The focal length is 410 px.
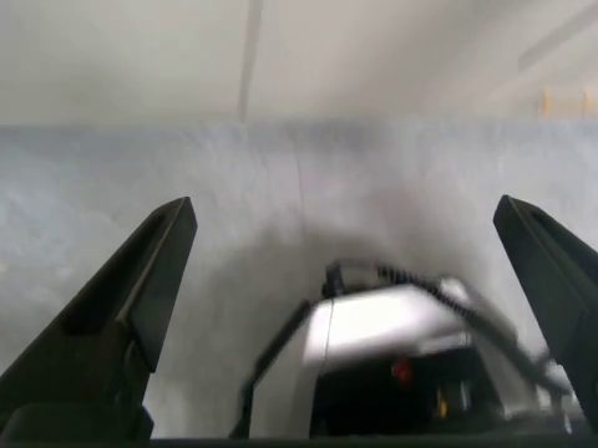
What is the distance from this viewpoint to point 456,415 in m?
0.587

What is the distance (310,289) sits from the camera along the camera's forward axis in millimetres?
808

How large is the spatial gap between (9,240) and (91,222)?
130mm

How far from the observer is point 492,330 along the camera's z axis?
617mm

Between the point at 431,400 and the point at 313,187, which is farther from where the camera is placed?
the point at 313,187

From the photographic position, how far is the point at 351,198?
32.10 inches

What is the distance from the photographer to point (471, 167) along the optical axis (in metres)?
0.867

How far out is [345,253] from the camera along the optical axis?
2.705 ft

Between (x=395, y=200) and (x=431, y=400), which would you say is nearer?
(x=431, y=400)

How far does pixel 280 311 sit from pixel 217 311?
120mm

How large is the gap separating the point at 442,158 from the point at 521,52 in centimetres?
40.5

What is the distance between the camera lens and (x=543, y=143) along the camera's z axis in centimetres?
90.9

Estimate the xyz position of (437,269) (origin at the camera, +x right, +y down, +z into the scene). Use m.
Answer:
(0.302, 0.098, 0.874)

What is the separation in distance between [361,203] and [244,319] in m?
0.323

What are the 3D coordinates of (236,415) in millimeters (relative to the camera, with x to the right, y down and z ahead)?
(-117, 356, 761)

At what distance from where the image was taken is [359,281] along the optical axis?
62.5 cm

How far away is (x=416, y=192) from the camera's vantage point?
84.4 centimetres

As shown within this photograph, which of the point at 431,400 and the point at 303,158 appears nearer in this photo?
the point at 431,400

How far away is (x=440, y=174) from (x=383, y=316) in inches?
15.71

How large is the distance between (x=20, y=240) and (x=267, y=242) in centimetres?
41.7

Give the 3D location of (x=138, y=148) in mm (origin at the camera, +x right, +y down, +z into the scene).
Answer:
(-282, -133, 734)
